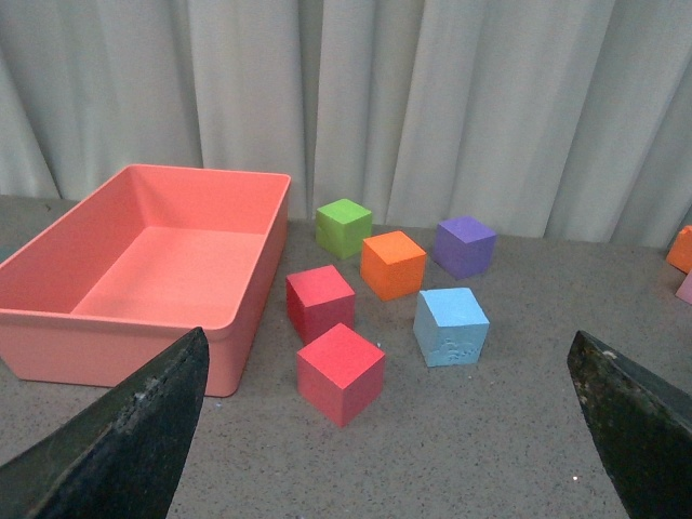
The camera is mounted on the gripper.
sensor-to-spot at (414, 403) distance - 427 millimetres
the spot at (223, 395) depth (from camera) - 418 millimetres
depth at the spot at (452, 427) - 405 millimetres
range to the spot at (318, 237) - 667 millimetres
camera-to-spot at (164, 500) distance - 82 millimetres
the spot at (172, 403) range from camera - 81 millimetres
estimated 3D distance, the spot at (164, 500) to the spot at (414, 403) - 371 millimetres
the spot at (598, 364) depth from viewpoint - 89 millimetres
